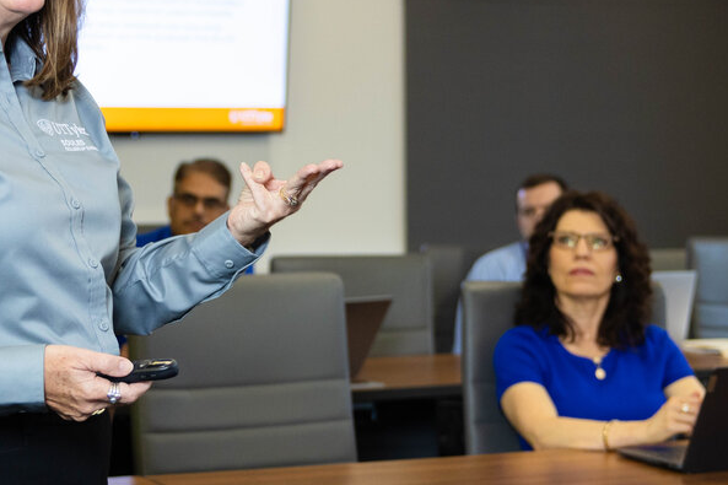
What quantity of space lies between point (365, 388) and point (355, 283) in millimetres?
1056

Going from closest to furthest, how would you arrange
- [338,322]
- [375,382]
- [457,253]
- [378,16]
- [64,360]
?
1. [64,360]
2. [338,322]
3. [375,382]
4. [457,253]
5. [378,16]

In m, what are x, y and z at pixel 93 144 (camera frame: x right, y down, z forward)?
(-0.31, -0.11, 1.59)

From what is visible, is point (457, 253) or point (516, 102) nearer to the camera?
point (457, 253)

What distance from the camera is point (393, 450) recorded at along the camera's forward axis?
13.7 feet

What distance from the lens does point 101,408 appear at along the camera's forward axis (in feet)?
4.42

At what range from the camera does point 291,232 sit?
668cm

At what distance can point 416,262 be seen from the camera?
4917 millimetres

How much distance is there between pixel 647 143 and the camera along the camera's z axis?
7487 mm

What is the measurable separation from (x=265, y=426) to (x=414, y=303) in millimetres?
1831

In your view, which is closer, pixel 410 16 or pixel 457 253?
pixel 457 253

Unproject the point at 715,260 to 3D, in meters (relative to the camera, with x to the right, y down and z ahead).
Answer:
(1.32, 0.07, 5.50)

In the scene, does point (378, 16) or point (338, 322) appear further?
point (378, 16)

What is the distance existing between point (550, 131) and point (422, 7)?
931 millimetres

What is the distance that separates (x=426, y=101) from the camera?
22.8ft

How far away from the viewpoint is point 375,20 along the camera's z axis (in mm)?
6829

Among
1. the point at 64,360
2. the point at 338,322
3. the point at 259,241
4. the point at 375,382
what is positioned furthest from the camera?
the point at 375,382

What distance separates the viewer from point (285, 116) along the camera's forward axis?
662cm

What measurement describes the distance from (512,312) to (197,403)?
2.74 ft

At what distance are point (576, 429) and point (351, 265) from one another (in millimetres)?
1913

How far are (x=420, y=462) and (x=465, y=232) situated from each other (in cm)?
429

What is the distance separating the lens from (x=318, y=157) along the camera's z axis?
678 cm

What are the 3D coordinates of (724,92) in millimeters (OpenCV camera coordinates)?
(1884, -787, 7654)
